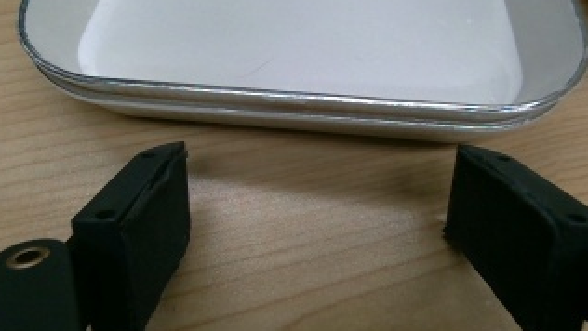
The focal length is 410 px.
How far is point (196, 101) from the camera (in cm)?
9.8
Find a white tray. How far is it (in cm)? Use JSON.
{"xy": [386, 30], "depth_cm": 13.2}
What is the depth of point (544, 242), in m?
0.064
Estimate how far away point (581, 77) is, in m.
0.097
